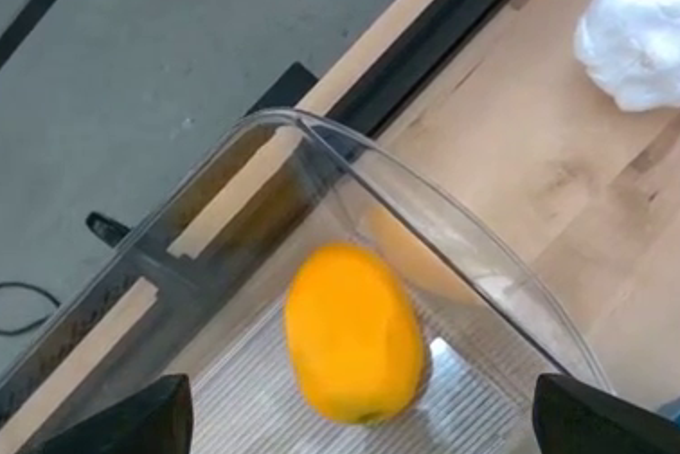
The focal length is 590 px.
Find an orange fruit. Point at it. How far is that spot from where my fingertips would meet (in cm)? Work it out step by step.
Where the fingertips would meet: pixel (363, 405), depth ≈ 11.0 cm
Orange fruit: pixel (358, 357), depth ≈ 21.7 cm
Ahead = object depth - fingertip depth = 21.7 - 11.0 = 10.7 cm
Right of the fingertips ≈ 0.8 cm
Down from the fingertips ≈ 0.1 cm
Total distance = √(ahead² + right² + down²) = √(10.7² + 0.8² + 0.1²) = 10.7 cm
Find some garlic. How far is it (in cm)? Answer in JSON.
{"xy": [666, 24], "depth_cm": 21.5}
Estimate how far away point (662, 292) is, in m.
0.242
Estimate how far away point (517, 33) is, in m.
0.278
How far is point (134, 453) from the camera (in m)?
0.080
